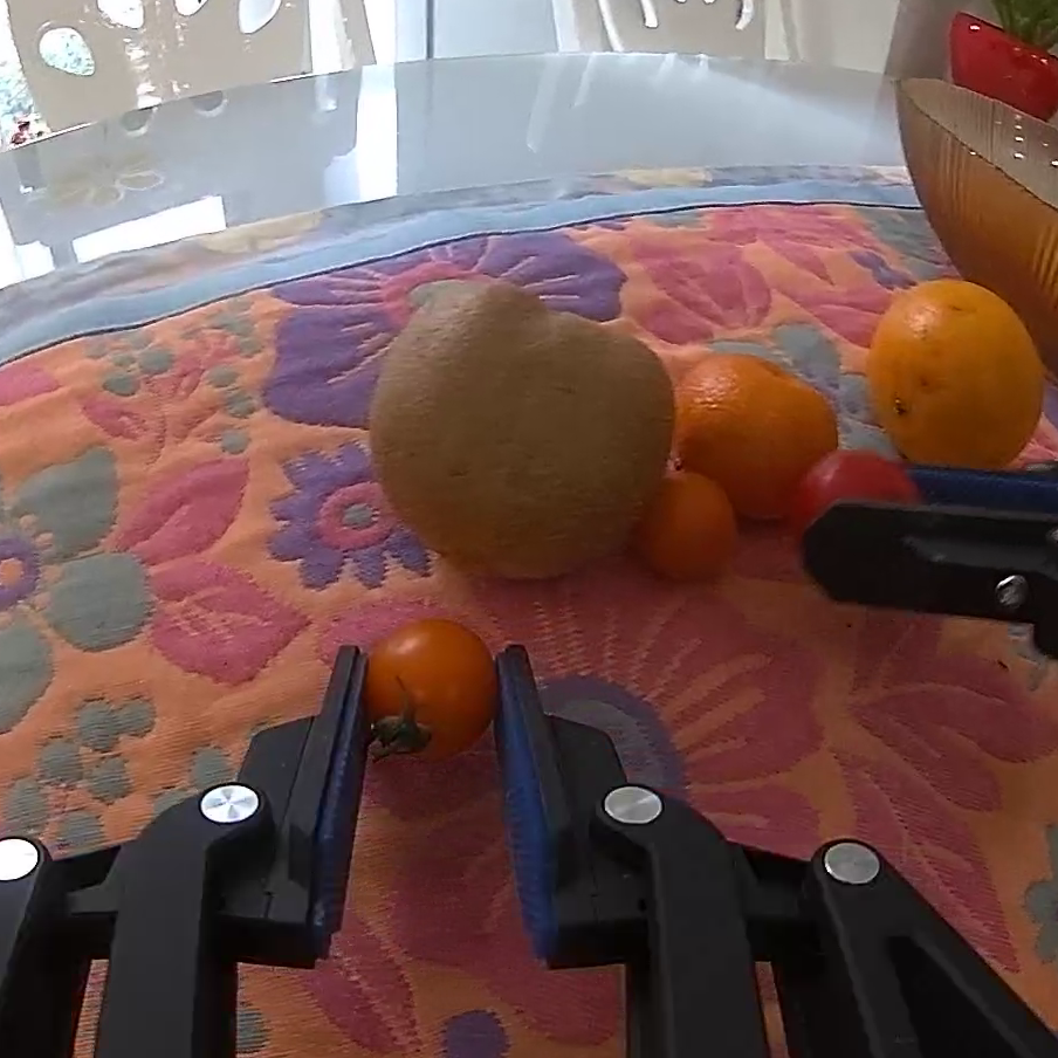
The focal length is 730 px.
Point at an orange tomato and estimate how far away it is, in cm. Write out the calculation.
Pixel: (430, 693)
Edge pixels: (430, 619), (430, 757)
Size in pixels = 757 - 619 = 138 px
True size ~ 2.2 cm
Distance from the camera = focal length * true size / size in pixels = 730 * 2.2 / 138 = 11.6 cm
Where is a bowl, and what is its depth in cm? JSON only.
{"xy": [989, 180], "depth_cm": 16.7}
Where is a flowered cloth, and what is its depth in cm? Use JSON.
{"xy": [33, 598], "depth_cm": 14.4}
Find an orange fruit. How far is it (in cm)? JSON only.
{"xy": [749, 424], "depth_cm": 14.5}
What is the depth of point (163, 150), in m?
0.34
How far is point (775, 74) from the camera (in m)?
0.51
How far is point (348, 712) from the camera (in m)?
0.10
